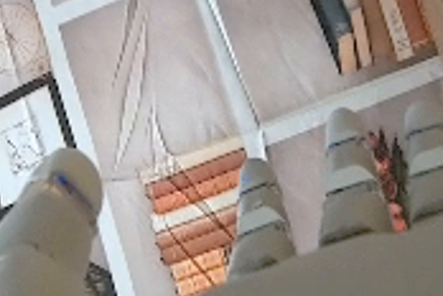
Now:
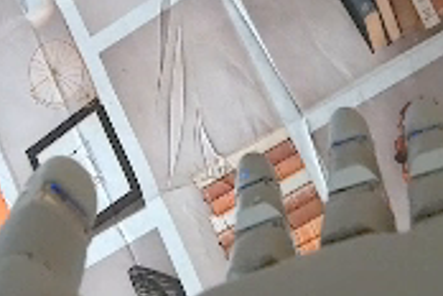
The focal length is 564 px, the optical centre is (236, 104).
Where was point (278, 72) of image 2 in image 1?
[242, 78]
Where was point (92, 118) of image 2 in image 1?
[43, 92]
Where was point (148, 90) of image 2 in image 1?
[106, 73]
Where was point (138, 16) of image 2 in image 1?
out of view
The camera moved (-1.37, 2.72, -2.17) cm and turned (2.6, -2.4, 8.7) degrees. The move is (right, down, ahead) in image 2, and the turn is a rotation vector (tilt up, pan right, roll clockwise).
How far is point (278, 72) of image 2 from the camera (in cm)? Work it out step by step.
Same point in image 1: (242, 78)
Lens distortion: small
Corrected for the turn = (242, 78) rotated by (-2.6, 2.4, -8.7) degrees = (263, 101)
Disparity in y = 101 - 72 = 29 px
Pixels from centre = 101 - 104 = -3 px
Depth = (focal length * move down - pixels from centre * move ahead) / disparity = (564 * 2.72 - (-3) * (-2.17)) / 29 = (1534.08 - 6.51) / 29 = 1527.57 / 29 = 52.7 cm
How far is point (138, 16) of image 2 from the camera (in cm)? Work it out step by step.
Same point in image 1: out of view, so can't triangulate
Depth by eye ~ 56.6 cm
